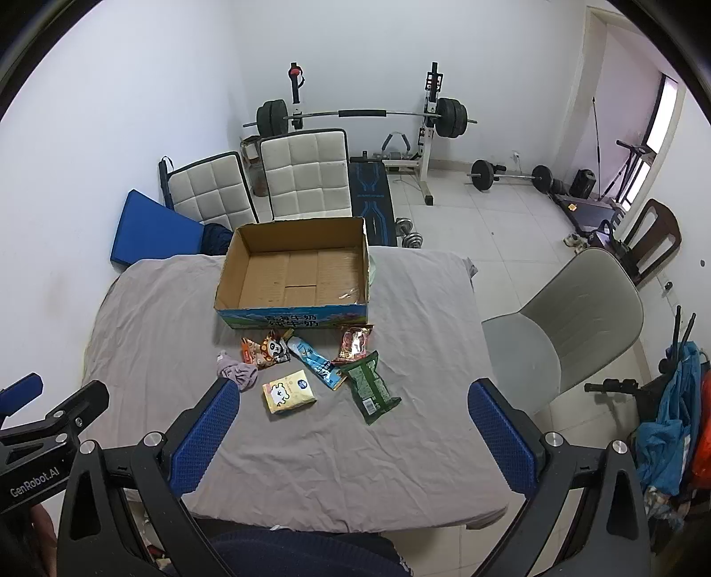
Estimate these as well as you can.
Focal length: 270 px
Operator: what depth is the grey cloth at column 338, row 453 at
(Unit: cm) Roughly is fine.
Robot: Roughly 47cm.
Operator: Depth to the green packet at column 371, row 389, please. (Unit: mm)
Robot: Roughly 533mm.
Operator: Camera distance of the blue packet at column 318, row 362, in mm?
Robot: Roughly 570mm.
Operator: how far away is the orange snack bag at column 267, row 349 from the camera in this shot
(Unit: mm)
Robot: Roughly 585mm.
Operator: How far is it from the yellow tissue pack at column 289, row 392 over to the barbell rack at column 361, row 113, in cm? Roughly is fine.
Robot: Roughly 196cm.
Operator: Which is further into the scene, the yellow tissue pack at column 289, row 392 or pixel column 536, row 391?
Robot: Pixel column 536, row 391.
